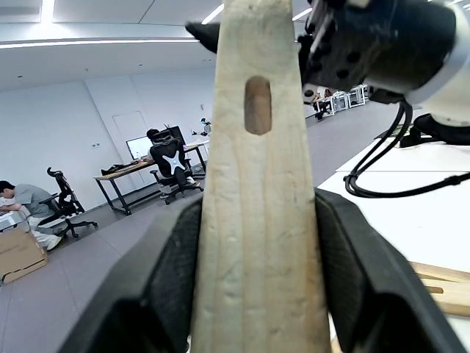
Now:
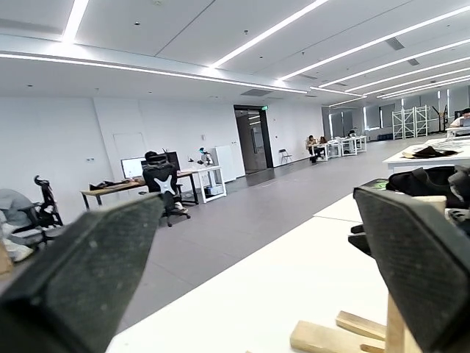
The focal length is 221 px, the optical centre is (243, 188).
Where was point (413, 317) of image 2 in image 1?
on the gripper
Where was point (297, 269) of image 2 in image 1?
hidden
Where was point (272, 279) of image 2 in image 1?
hidden
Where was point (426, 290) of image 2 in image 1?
on the gripper
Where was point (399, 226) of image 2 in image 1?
on the gripper
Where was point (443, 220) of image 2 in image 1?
on the gripper
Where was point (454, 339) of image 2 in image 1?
on the gripper
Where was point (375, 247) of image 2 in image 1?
on the gripper
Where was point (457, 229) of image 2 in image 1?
on the gripper
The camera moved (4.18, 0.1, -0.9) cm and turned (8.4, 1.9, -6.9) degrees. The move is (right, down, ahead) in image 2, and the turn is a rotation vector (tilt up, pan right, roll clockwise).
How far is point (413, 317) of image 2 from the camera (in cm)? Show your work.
In image 1: it moves with the camera, so can't triangulate
Depth ≈ 6.3 cm
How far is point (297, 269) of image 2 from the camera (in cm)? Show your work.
In image 1: hidden, so can't triangulate
Depth ≈ 52.0 cm
